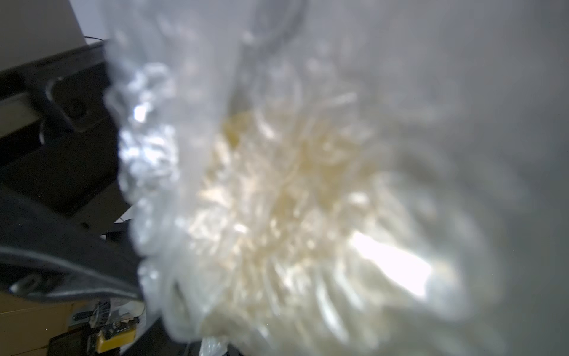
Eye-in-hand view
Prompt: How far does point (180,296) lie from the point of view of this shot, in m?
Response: 0.076 meters

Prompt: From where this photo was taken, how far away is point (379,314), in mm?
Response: 71 millimeters

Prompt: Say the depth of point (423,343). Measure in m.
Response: 0.083 meters

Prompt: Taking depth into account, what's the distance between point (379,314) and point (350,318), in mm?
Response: 11 millimeters

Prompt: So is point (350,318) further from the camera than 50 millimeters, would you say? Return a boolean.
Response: true

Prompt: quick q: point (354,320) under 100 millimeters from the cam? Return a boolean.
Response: true

